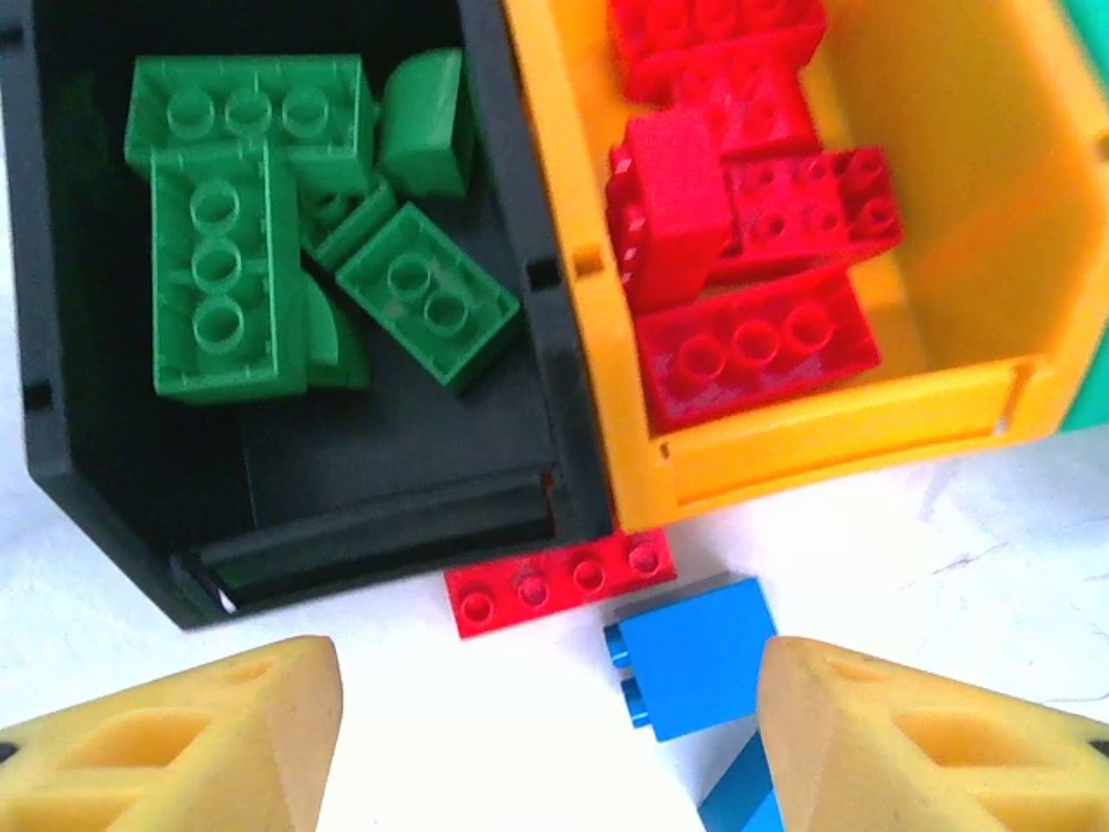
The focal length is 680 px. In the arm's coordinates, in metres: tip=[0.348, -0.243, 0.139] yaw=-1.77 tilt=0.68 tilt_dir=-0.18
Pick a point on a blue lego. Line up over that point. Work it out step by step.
Blue lego: at (693, 656)
Where the gripper would land: (553, 623)
Gap right in the image ≈ 0.036 m
Gap up in the image ≈ -0.007 m
Image right, in the arm's axes = (cos(yaw), sin(yaw)) = (cos(-1.77), sin(-1.77)) = (-0.198, -0.980)
Image up, in the arm's axes = (-sin(yaw), cos(yaw)) = (0.980, -0.198)
Move = gap right · image right + gap up · image up = 0.036 · (-0.198, -0.980) + (-0.007) · (0.980, -0.198) = (-0.014, -0.034) m
Goal = tip + move = (0.348, -0.243) + (-0.014, -0.034) = (0.334, -0.277) m
Distance to move = √((-0.014)² + (-0.034)²) = 0.037 m
Lined up before moving (within 0.02 m)? 0.037 ≥ 0.02, so no
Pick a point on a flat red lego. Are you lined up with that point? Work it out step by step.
Flat red lego: at (558, 585)
Where the gripper would land: (553, 623)
Gap right in the image ≈ 0.002 m
Gap up in the image ≈ 0.011 m
Image right, in the arm's axes = (cos(yaw), sin(yaw)) = (cos(-1.77), sin(-1.77)) = (-0.198, -0.980)
Image up, in the arm's axes = (-sin(yaw), cos(yaw)) = (0.980, -0.198)
Move = gap right · image right + gap up · image up = 0.002 · (-0.198, -0.980) + 0.011 · (0.980, -0.198) = (0.010, -0.004) m
Goal = tip + move = (0.348, -0.243) + (0.010, -0.004) = (0.358, -0.247) m
Distance to move = √(0.010² + (-0.004)²) = 0.011 m
Lined up (within 0.02 m)? 0.011 < 0.02, so yes
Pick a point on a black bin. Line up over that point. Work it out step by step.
Black bin: at (373, 543)
Where the gripper would land: (553, 623)
Gap right in the image ≈ -0.045 m
Gap up in the image ≈ 0.021 m
Image right, in the arm's axes = (cos(yaw), sin(yaw)) = (cos(-1.77), sin(-1.77)) = (-0.198, -0.980)
Image up, in the arm's axes = (-sin(yaw), cos(yaw)) = (0.980, -0.198)
Move = gap right · image right + gap up · image up = -0.045 · (-0.198, -0.980) + 0.021 · (0.980, -0.198) = (0.029, 0.040) m
Goal = tip + move = (0.348, -0.243) + (0.029, 0.040) = (0.377, -0.203) m
Distance to move = √(0.029² + 0.040²) = 0.049 m
Lined up before moving (within 0.02 m)? 0.049 ≥ 0.02, so no
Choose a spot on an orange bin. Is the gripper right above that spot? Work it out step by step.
Orange bin: at (832, 442)
Where the gripper would land: (553, 623)
Gap right in the image ≈ 0.072 m
Gap up in the image ≈ 0.045 m
Image right, in the arm's axes = (cos(yaw), sin(yaw)) = (cos(-1.77), sin(-1.77)) = (-0.198, -0.980)
Image up, in the arm's axes = (-sin(yaw), cos(yaw)) = (0.980, -0.198)
Move = gap right · image right + gap up · image up = 0.072 · (-0.198, -0.980) + 0.045 · (0.980, -0.198) = (0.030, -0.079) m
Goal = tip + move = (0.348, -0.243) + (0.030, -0.079) = (0.378, -0.322) m
Distance to move = √(0.030² + (-0.079)²) = 0.085 m
Lined up (within 0.02 m)? 0.085 ≥ 0.02, so no
